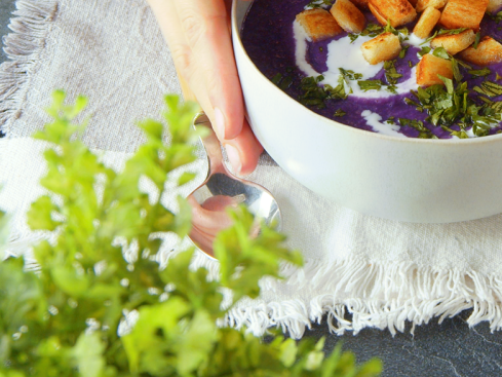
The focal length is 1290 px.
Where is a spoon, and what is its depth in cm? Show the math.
Location: (226, 197)
Edges: (200, 113), (252, 235)
Size in pixels = √((252 − 200)² + (235 − 113)²) = 133 px
True size ≈ 5.7 cm
Depth = focal length × true size ÷ size in pixels = 1290 × 5.7 ÷ 133 = 55.3 cm
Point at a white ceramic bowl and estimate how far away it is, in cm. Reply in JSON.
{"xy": [432, 161], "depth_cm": 49.6}
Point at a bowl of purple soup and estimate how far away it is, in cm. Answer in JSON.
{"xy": [398, 95], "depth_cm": 54.0}
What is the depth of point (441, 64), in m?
0.538
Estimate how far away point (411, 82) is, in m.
0.545
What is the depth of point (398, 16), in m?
0.568
